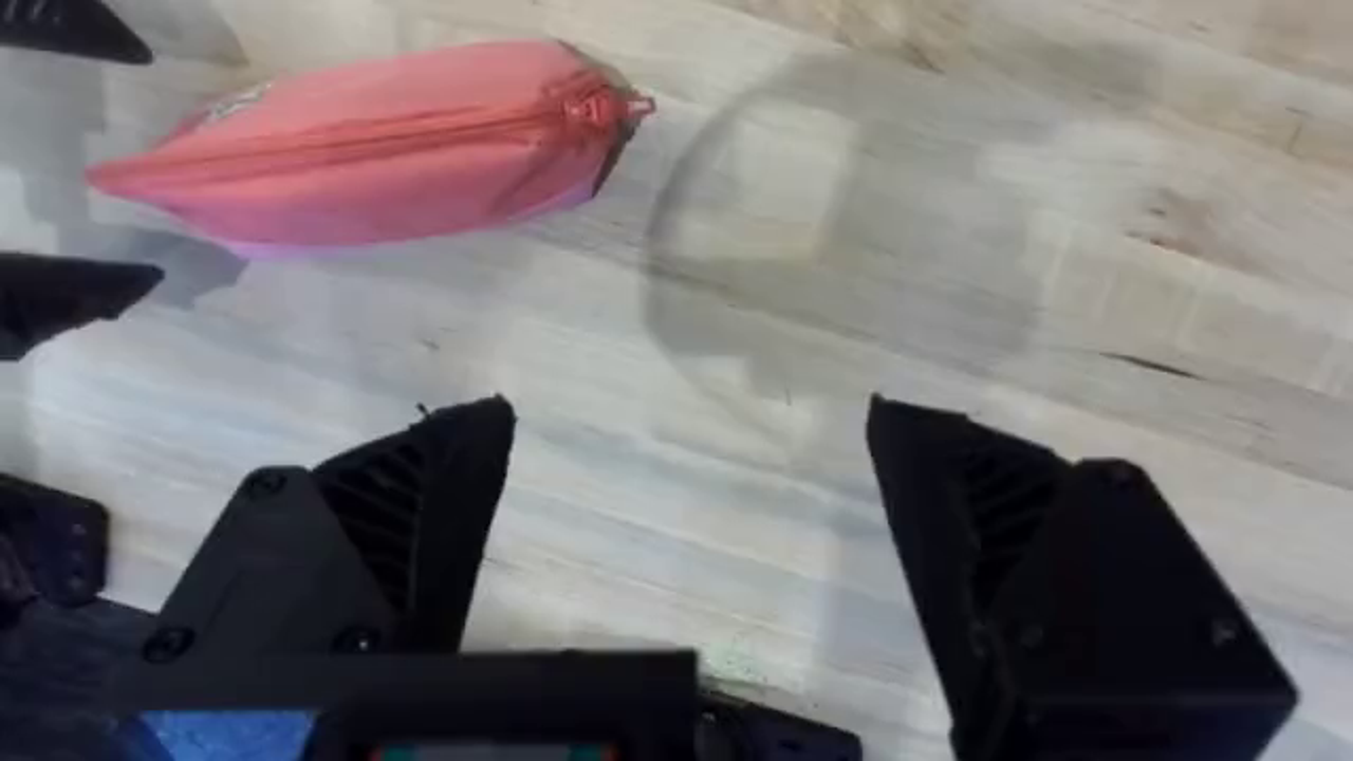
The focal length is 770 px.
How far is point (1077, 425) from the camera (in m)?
0.42
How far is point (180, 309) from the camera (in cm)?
44.4
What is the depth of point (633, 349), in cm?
42.7
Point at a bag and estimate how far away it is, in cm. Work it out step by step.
Location: (362, 144)
Edge pixels: (120, 196), (652, 105)
Span in the image = sqrt((652 - 120)^2 + (196 - 105)^2) = 540 px
Physical span ≈ 23.9 cm
Depth = focal length * physical span / span in the image = 770 * 23.9 / 540 = 34.1 cm
